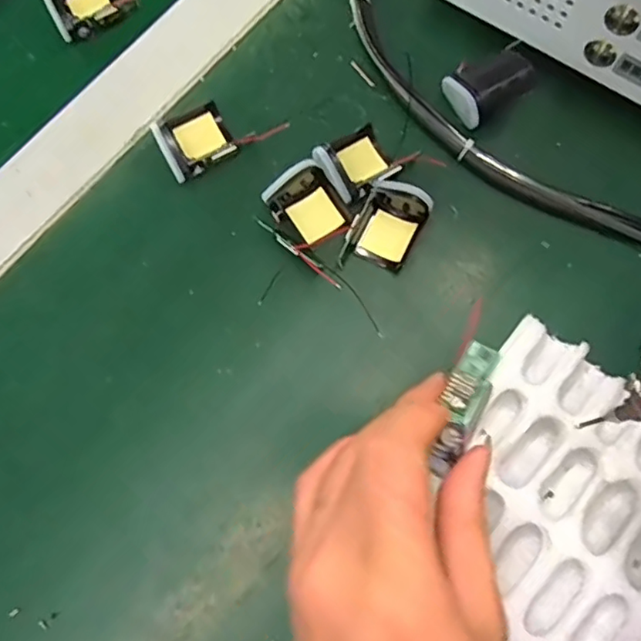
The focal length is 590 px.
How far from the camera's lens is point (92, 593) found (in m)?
0.286

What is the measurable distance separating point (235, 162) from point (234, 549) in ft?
0.693

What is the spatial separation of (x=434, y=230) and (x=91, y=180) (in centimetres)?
20.1

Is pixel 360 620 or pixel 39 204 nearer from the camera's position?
pixel 360 620

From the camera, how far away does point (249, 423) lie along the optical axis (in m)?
0.307

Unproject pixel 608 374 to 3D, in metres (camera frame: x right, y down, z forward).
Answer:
(0.148, 0.028, 0.306)

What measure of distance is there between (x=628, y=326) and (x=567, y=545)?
11.9cm

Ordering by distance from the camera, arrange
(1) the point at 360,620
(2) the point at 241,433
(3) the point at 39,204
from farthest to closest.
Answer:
(3) the point at 39,204, (2) the point at 241,433, (1) the point at 360,620

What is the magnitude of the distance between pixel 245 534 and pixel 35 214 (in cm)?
21.3

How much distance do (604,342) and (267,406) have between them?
179 mm

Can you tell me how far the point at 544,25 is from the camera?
329 millimetres

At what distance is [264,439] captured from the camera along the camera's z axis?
1.003 feet

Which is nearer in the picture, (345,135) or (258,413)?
(258,413)

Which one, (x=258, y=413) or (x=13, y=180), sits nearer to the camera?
(x=258, y=413)

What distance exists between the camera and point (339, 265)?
31.9 cm

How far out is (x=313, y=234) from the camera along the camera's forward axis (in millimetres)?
330

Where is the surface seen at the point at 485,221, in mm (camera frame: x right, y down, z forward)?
(93, -56, 334)

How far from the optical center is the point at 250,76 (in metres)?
0.360

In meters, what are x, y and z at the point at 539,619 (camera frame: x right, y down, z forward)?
(0.100, 0.136, 0.272)

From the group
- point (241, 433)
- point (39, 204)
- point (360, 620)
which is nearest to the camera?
point (360, 620)

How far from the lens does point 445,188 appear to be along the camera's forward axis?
337 millimetres

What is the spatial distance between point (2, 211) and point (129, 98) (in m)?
0.099

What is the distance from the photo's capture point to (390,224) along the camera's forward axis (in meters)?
0.331
